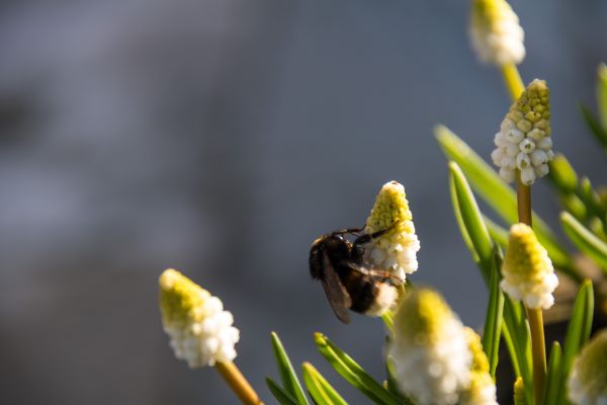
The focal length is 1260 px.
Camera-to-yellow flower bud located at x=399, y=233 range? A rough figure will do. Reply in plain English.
272 millimeters from the camera.
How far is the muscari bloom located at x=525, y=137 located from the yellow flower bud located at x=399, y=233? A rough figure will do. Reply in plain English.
They're about 35 millimeters apart.
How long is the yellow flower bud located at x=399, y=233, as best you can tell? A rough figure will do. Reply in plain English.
It comes to about 20 millimeters.
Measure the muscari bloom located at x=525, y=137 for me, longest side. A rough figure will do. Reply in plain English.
Looks like 23 millimeters.
